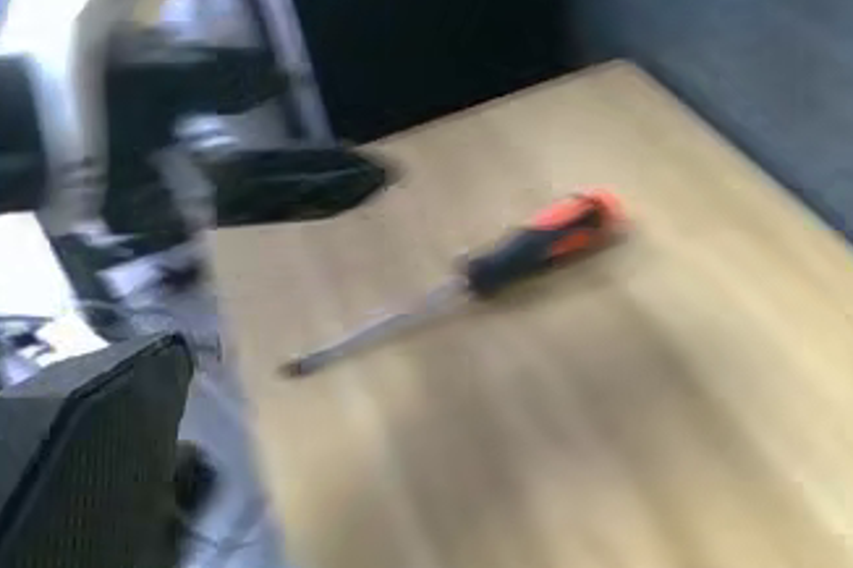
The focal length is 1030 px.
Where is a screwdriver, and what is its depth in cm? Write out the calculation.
Location: (576, 226)
Edges: (283, 374), (622, 204)
Size in pixels = sqrt((622 - 283)^2 + (374 - 204)^2) = 379 px
True size ≈ 18.7 cm
Distance = focal length * true size / size in pixels = 1030 * 18.7 / 379 = 50.8 cm
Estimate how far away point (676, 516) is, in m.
0.38
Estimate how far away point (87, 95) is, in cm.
30.0
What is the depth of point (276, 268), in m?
0.54
